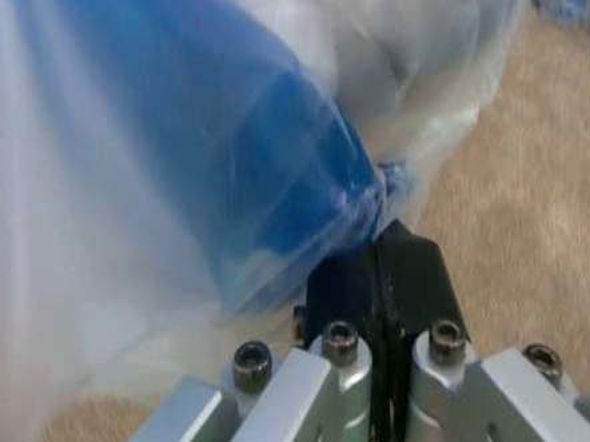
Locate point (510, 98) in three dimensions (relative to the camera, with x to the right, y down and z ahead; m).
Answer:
(0.308, -0.131, 0.593)

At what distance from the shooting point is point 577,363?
448 mm

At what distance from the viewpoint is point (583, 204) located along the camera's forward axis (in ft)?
1.74

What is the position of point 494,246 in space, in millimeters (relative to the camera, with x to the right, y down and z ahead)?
(238, 23, 497)

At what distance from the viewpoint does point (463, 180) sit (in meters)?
0.53

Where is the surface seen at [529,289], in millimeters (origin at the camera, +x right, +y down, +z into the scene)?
(272, 59, 479)

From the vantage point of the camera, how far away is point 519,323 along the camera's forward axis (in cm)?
46.6

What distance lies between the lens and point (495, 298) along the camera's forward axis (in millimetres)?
474

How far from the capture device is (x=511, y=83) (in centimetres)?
60.6

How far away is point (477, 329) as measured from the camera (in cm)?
46.3

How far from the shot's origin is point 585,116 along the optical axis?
1.955ft

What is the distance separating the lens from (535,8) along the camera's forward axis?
684mm
